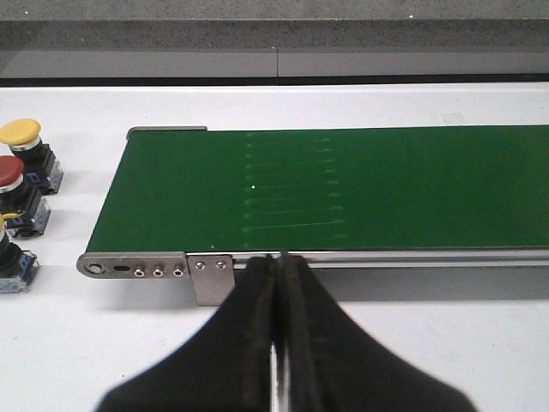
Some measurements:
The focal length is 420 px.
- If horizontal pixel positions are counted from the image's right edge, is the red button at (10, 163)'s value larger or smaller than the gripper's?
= larger
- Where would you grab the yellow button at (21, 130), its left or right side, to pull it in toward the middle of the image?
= right
